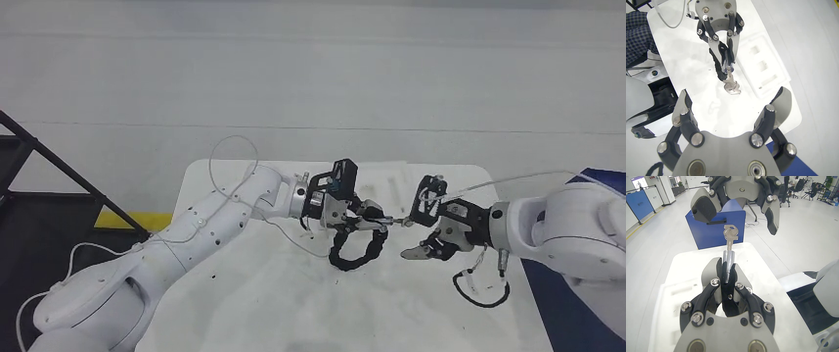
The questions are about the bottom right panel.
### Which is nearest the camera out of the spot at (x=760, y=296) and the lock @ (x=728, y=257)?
the lock @ (x=728, y=257)

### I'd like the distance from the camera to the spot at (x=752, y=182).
10.6 cm

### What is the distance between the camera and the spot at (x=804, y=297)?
60.2 cm

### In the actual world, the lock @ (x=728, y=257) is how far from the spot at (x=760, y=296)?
31.6 cm

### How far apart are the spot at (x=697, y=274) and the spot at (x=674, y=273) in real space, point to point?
14.8 cm

